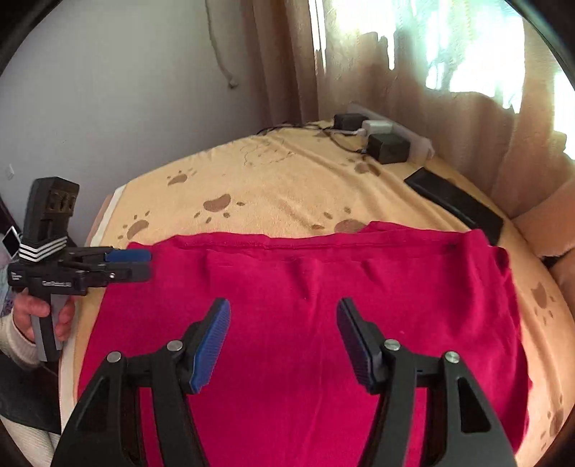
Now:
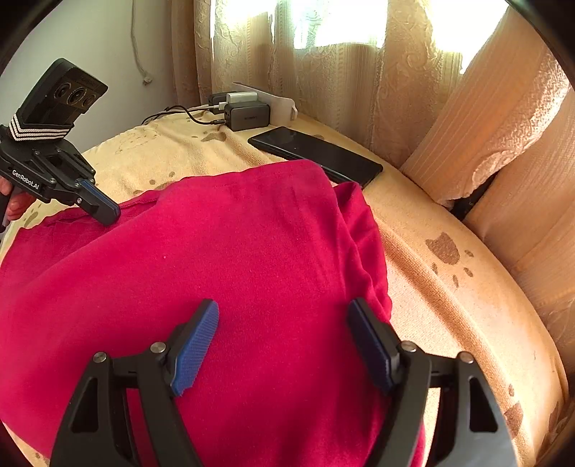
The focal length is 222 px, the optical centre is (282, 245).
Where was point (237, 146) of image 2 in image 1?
[399, 188]
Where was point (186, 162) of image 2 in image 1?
[355, 197]
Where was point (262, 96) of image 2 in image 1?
[397, 129]
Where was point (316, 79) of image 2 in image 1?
[446, 120]
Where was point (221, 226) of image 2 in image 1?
[431, 281]
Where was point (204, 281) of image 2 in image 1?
[433, 329]
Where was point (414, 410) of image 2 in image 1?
on the gripper
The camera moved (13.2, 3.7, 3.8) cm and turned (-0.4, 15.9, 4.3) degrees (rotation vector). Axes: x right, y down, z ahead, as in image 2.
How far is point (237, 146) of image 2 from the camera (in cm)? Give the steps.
In image 1: (399, 188)
Lens distortion: too large to triangulate
Depth by eye: about 26.3 cm
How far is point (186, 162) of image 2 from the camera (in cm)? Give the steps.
In image 1: (355, 197)
Lens distortion: too large to triangulate
Depth by eye: about 24.5 cm
